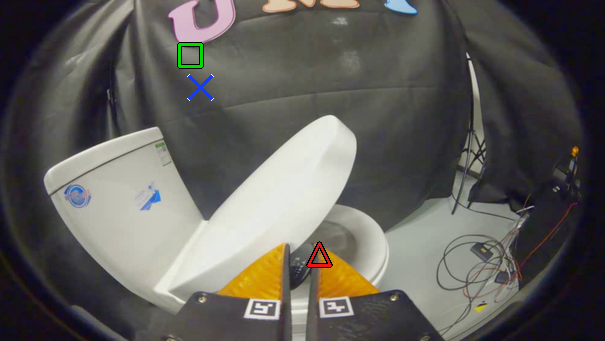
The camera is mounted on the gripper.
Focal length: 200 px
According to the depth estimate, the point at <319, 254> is 12.2 cm from the camera.
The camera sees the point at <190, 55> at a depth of 58.9 cm.
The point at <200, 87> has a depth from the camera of 65.1 cm.
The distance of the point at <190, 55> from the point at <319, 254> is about 90.0 cm.
